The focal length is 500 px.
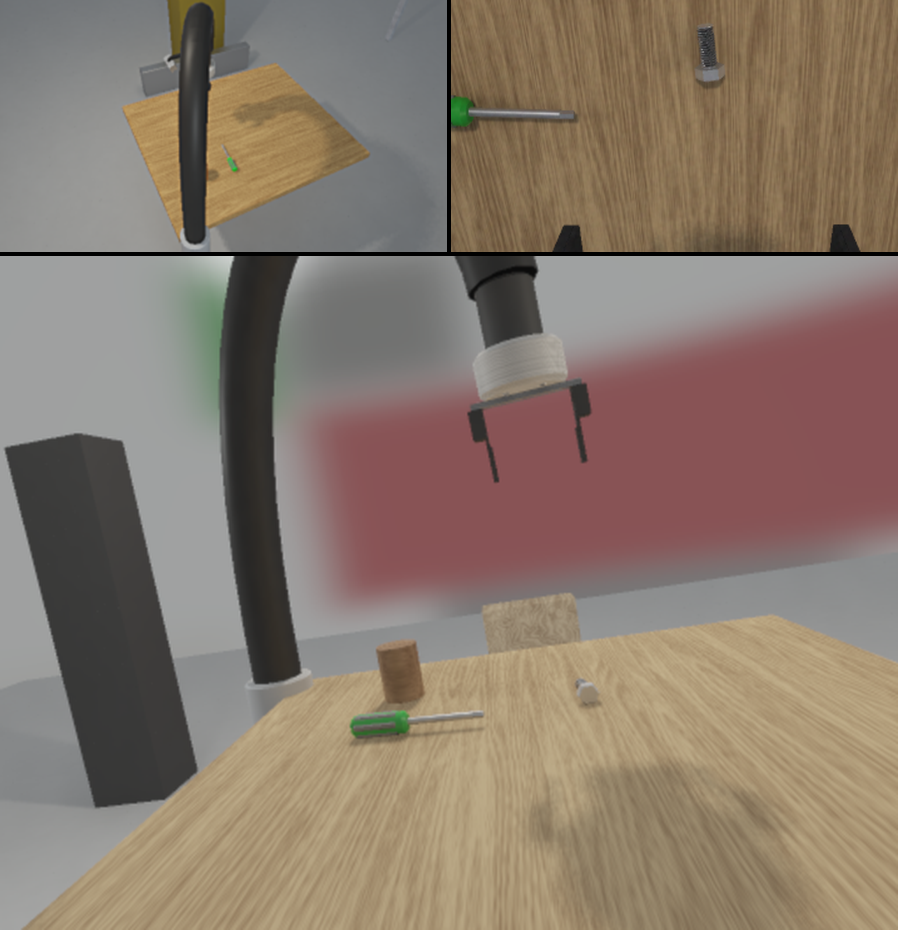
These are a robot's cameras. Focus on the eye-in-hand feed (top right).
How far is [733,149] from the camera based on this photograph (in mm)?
397

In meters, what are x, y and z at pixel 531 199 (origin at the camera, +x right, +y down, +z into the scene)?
(-0.116, 0.061, 0.416)

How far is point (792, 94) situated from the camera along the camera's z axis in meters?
0.38

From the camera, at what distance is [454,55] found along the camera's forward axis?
0.37 m

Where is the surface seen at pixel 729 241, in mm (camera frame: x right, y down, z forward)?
(48, 101, 433)

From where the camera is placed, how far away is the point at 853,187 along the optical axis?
411 mm

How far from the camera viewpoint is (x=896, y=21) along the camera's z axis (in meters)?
0.35

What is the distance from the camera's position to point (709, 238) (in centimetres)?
43.2

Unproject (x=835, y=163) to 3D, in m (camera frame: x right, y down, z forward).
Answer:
(0.131, 0.031, 0.402)

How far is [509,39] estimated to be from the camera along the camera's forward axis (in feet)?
1.19

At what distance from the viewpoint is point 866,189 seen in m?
0.41

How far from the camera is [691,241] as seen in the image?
43.3cm
